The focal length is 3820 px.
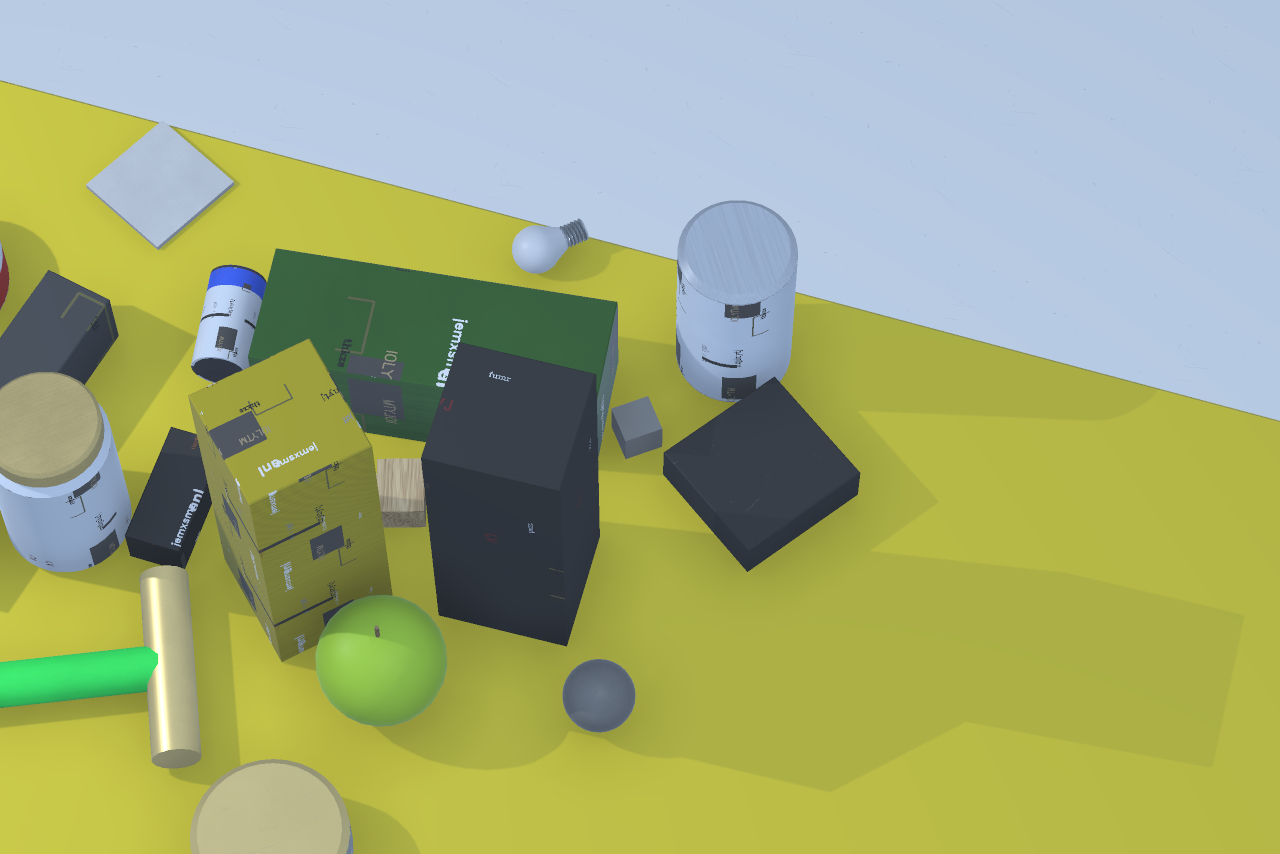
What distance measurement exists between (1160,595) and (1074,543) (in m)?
0.06

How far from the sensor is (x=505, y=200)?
3334 mm

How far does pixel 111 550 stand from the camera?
2.13 m

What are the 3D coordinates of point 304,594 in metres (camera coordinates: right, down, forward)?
(-0.180, 0.090, 2.051)

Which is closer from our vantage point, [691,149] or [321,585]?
[321,585]

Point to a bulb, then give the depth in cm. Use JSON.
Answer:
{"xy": [545, 245], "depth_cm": 220.0}

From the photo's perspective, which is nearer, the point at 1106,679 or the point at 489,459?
the point at 489,459

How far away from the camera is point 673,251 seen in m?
3.31

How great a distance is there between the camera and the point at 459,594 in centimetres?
208.7

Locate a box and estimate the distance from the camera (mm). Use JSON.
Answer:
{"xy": [171, 504], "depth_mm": 2121}

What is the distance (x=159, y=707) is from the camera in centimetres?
206.8

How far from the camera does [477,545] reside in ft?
6.64

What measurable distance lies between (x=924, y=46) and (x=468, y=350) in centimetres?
150.1

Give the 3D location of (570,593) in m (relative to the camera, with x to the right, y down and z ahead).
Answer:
(-0.038, 0.090, 2.073)

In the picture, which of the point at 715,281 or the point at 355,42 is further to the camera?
the point at 355,42

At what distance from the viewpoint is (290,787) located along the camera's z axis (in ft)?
6.68

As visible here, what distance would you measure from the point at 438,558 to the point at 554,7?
56.89 inches

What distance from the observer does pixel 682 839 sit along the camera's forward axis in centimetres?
206.0

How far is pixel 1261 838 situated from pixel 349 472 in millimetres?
533
